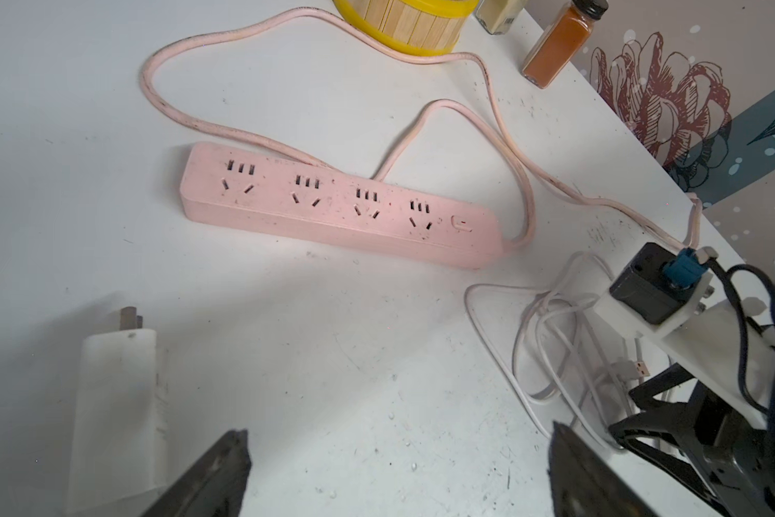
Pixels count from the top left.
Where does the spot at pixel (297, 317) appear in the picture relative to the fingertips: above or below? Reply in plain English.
The spot at pixel (297, 317) appears above the fingertips in the picture.
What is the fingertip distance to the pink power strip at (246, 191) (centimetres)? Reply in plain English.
The pink power strip at (246, 191) sits 17.6 centimetres from the gripper's fingertips.
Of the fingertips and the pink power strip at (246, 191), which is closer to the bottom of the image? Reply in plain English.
The fingertips are nearer the bottom of the image than the pink power strip at (246, 191).
